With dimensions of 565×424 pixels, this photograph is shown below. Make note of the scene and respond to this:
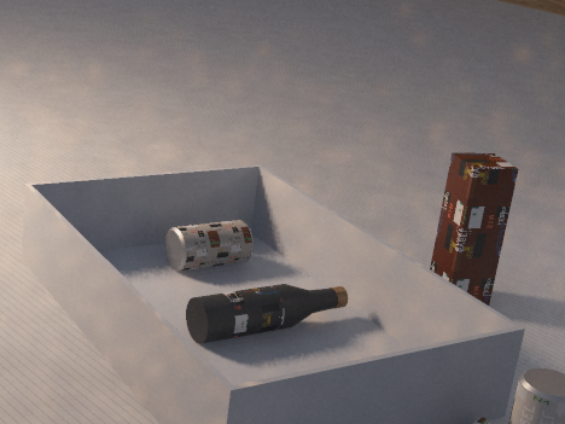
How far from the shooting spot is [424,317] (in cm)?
133.6

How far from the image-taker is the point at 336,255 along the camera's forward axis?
149.0cm

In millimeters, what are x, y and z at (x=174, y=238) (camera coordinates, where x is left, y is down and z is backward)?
(160, 39, -1492)

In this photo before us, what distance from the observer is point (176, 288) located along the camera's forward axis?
1.45 meters

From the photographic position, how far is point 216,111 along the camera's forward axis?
238.9 cm

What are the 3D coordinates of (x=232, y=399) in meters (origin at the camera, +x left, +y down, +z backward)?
(0.049, 0.183, -0.987)

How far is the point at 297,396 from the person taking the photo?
3.394 feet

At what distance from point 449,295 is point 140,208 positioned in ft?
1.70

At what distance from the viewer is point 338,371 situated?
3.457 feet

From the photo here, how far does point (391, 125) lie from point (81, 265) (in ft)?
4.35

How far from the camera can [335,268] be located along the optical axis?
1.50 meters

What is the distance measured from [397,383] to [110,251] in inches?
23.45

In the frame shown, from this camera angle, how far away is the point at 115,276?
3.919 feet

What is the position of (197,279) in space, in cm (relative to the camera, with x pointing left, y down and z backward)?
(12.6, 10.0, -148.9)

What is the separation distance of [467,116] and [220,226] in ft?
4.22

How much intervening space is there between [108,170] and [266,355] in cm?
72.4

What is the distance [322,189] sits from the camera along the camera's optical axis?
1.96 m
